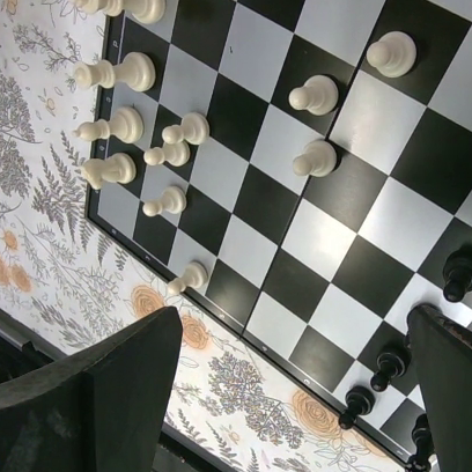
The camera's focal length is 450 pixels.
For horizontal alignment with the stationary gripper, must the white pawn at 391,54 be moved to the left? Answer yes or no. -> Yes
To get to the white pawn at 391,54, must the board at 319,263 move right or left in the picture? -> Right
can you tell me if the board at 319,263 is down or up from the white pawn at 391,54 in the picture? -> Down
